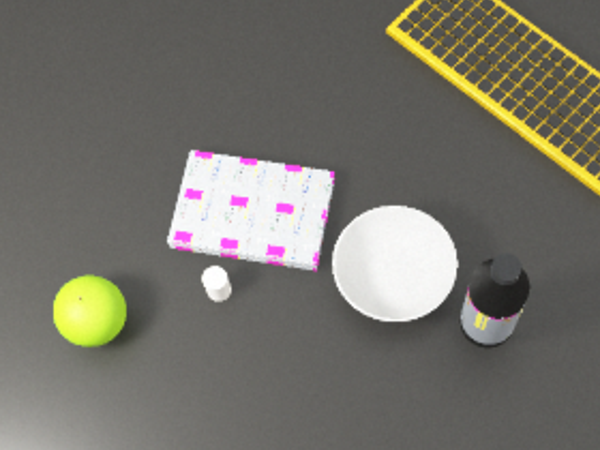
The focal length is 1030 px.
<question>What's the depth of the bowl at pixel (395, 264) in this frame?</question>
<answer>1.21 metres</answer>
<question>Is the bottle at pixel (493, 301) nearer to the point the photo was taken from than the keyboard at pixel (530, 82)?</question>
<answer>yep</answer>
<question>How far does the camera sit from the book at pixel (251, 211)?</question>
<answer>1.23 metres</answer>
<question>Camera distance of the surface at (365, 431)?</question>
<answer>1.14 metres</answer>
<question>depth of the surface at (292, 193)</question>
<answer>1.24 metres</answer>
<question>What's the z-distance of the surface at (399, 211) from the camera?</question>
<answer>1.20 metres</answer>
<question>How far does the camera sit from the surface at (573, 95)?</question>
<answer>1.28 metres</answer>
